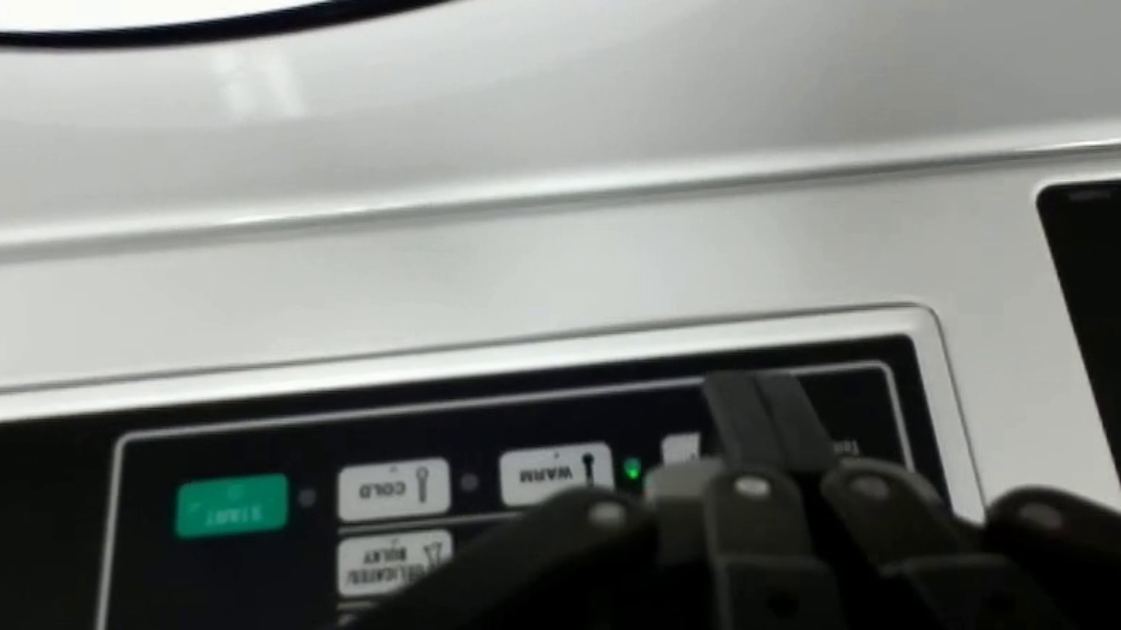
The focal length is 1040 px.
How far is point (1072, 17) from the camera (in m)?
0.273
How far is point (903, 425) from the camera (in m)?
0.219
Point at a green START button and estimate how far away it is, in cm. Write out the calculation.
Pixel: (227, 504)
Edge pixels: (175, 511), (288, 500)
Size in pixels = sqrt((288 - 175)^2 + (511 - 500)^2) = 114 px
Physical size ≈ 2.4 cm
Distance from the camera = focal length * physical size / size in pixels = 1040 * 2.4 / 114 = 21.9 cm
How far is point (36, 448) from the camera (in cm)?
22.8
